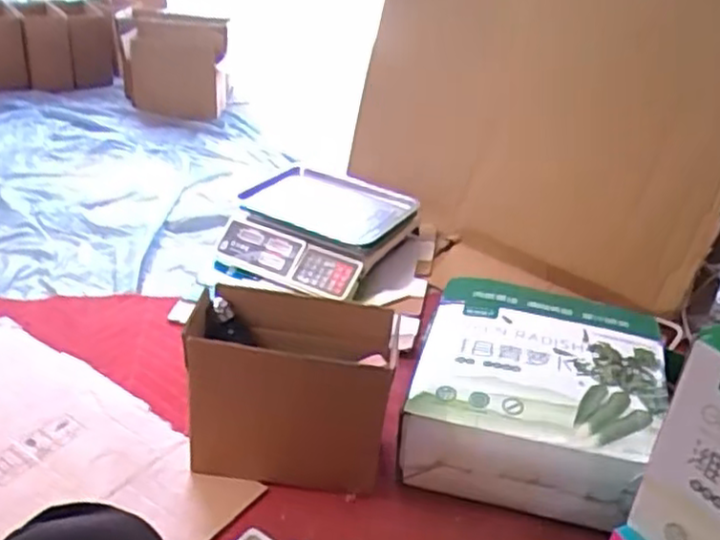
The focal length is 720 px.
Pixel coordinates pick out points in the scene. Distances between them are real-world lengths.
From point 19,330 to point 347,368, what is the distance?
73.7 centimetres

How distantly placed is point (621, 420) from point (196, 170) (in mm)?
1476

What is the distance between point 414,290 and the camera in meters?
1.55

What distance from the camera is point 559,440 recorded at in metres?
0.94

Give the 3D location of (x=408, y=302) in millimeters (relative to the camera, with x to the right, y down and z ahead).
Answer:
(95, 65, 1407)

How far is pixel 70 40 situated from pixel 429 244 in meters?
1.64

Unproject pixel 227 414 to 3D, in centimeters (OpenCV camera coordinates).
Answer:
(-17.9, 19.6, 97.0)

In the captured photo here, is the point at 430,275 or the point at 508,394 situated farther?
the point at 430,275

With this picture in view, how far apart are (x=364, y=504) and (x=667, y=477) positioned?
407 millimetres

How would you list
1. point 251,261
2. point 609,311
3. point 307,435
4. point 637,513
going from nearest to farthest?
point 637,513 → point 307,435 → point 609,311 → point 251,261

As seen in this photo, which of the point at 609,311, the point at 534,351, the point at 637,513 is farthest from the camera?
the point at 609,311

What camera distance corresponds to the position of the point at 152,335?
1318 millimetres

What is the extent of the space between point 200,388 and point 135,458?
0.590 ft

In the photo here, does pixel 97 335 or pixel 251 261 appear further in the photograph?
pixel 251 261

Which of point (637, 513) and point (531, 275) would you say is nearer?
point (637, 513)

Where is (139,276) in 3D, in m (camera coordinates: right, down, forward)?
(-0.465, 0.013, 1.513)

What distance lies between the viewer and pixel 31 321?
1328 mm

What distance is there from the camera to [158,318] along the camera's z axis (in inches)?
53.57

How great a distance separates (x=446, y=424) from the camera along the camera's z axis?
959 millimetres

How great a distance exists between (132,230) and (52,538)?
131.3 centimetres

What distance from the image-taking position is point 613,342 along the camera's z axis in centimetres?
111.4

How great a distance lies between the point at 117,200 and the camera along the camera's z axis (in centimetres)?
180.5

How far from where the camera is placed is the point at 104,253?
1.57 metres
